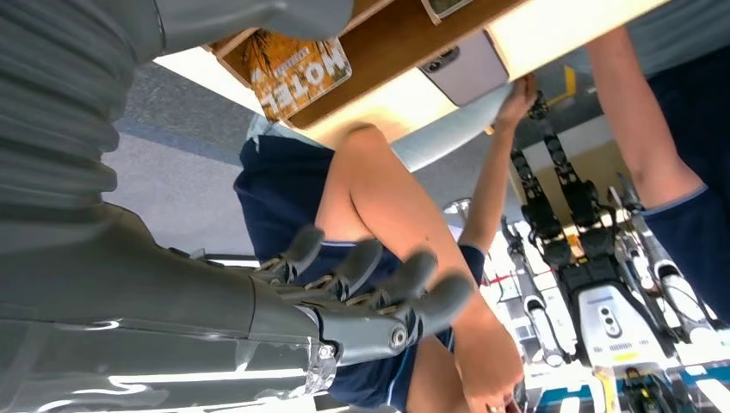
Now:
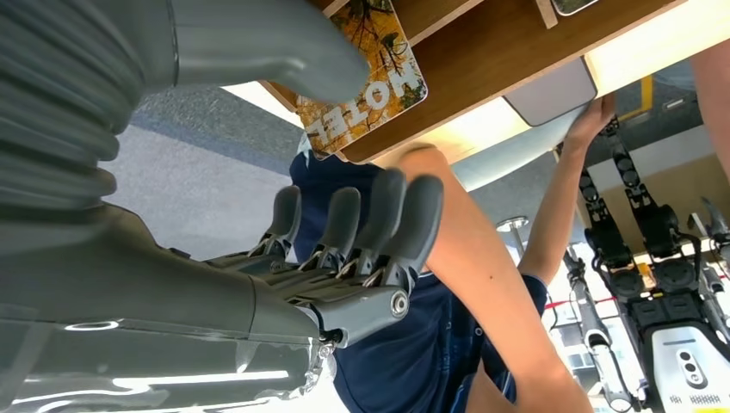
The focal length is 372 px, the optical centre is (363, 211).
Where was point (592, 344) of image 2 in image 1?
[530, 309]
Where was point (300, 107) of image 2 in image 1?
[254, 84]
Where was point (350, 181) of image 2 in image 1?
[301, 165]
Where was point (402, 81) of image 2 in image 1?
[333, 62]
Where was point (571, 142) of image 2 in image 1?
[500, 123]
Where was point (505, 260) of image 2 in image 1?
[439, 222]
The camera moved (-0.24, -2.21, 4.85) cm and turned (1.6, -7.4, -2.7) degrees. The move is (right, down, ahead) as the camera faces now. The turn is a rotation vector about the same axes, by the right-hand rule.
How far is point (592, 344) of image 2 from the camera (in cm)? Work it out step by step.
Same point in image 1: (530, 309)
Lens distortion: small
Without the rotation = (530, 309) rotated by (-1.6, 7.4, 2.7) degrees = (588, 337)
Parallax in y = 337 − 344 = -7 px, too small to triangulate
Depth by eye ≈ 196.6 cm
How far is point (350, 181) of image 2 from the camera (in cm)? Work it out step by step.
Same point in image 1: (301, 165)
Lens distortion: small
Without the rotation = (301, 165) rotated by (-1.6, 7.4, 2.7) degrees = (352, 174)
Parallax in y = 174 − 181 = -7 px, too small to triangulate
Depth by eye ≈ 75.4 cm
